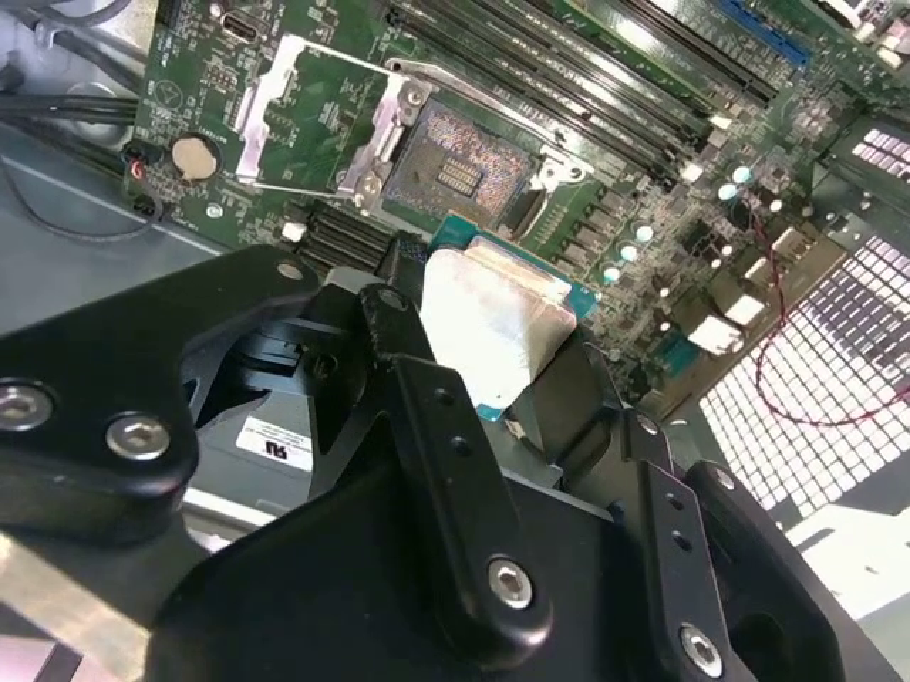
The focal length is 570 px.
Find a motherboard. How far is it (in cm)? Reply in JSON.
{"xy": [620, 138], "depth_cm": 25.6}
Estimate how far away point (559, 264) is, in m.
0.287
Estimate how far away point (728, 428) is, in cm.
27.2
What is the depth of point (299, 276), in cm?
10.3
